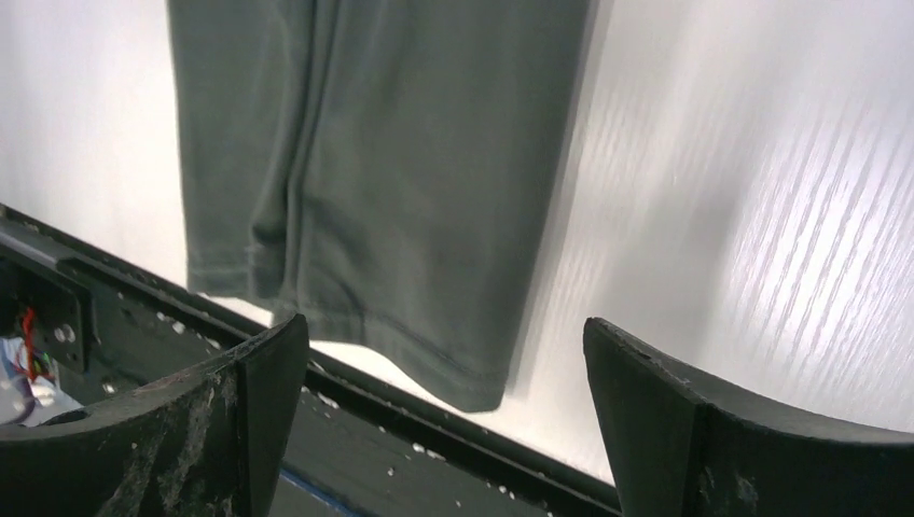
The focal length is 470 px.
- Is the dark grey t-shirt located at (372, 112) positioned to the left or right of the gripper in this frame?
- Left
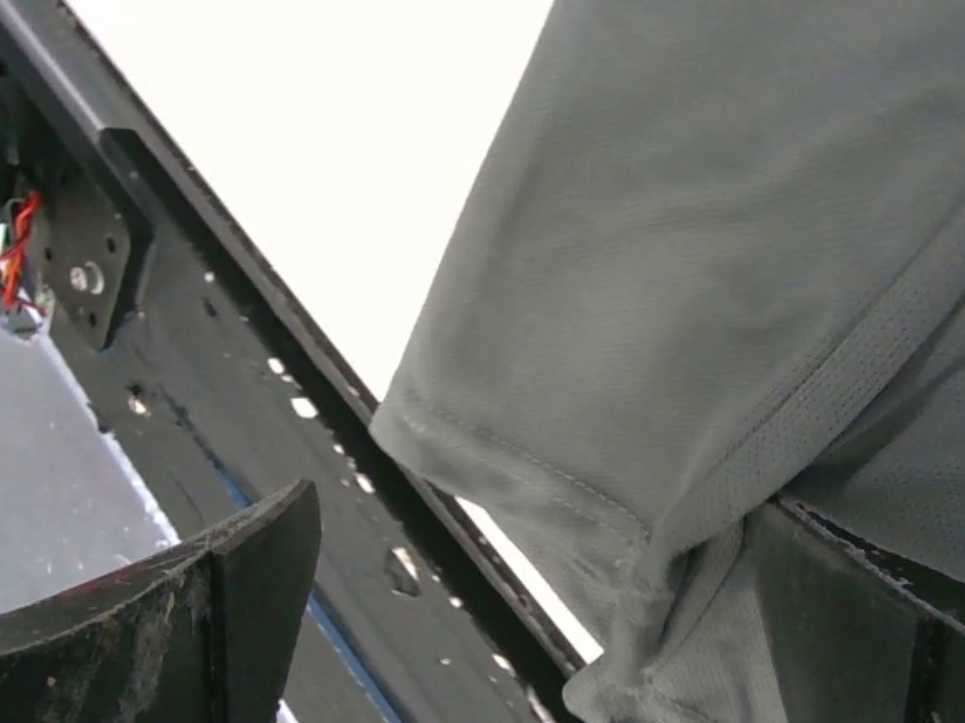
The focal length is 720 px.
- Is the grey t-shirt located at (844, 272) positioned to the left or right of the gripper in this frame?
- Right
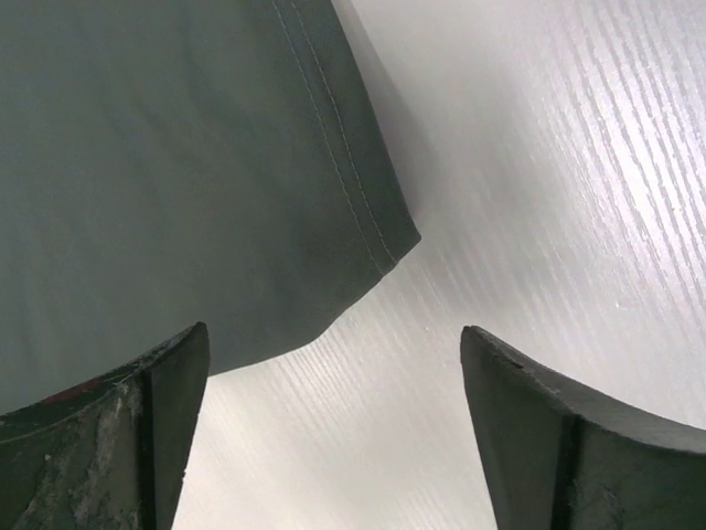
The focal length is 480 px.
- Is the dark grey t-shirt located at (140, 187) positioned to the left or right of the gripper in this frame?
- Left
